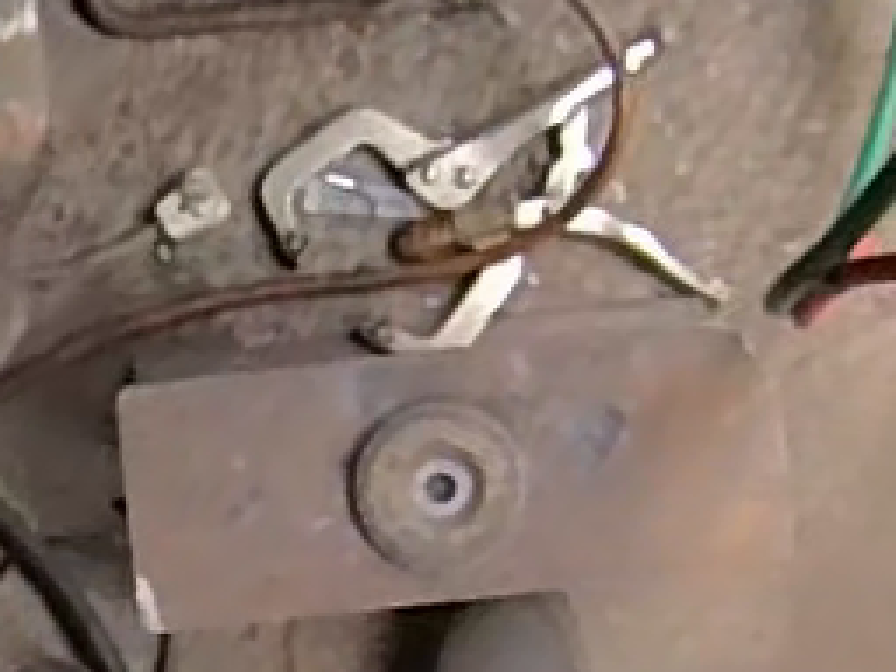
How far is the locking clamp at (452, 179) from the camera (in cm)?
119.2
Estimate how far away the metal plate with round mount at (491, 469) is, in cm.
96.3
